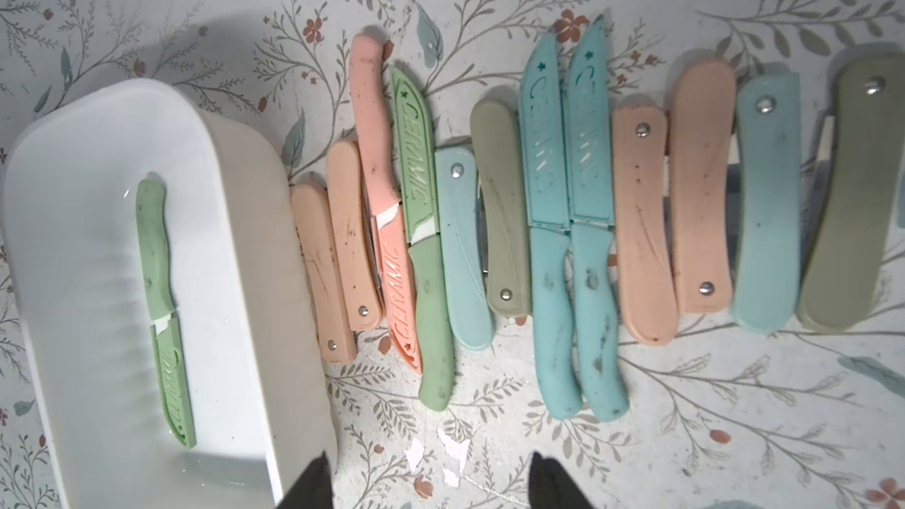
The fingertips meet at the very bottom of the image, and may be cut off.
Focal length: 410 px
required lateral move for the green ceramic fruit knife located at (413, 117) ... left
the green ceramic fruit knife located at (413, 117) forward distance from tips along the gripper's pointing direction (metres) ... 0.16
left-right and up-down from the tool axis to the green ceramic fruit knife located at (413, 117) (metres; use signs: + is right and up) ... [-0.01, 0.05]
